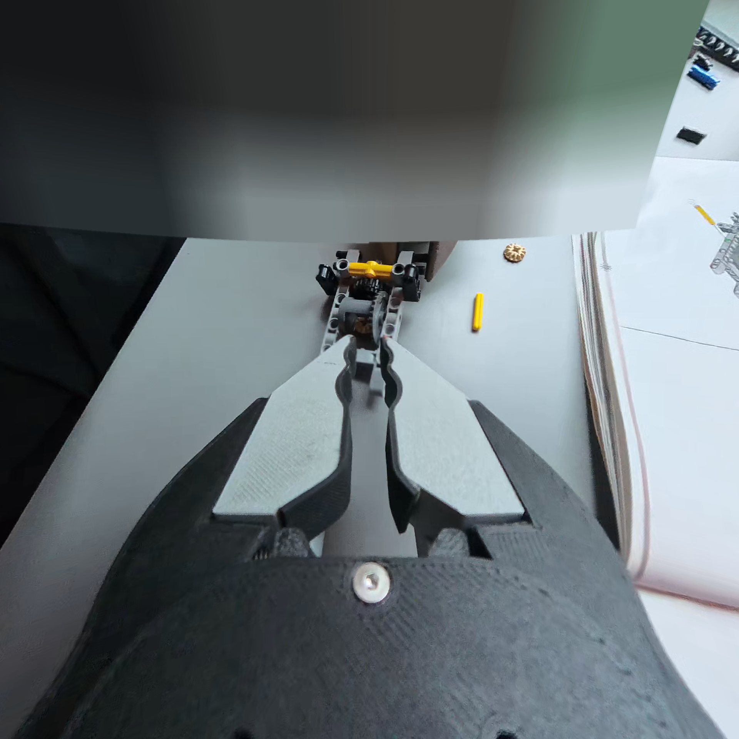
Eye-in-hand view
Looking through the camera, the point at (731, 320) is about 0.170 m away.
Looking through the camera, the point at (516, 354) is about 0.175 m away.
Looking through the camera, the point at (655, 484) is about 0.132 m away.
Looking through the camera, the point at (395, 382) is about 0.104 m away.
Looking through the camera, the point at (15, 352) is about 0.165 m away.
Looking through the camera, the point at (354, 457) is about 0.159 m away.
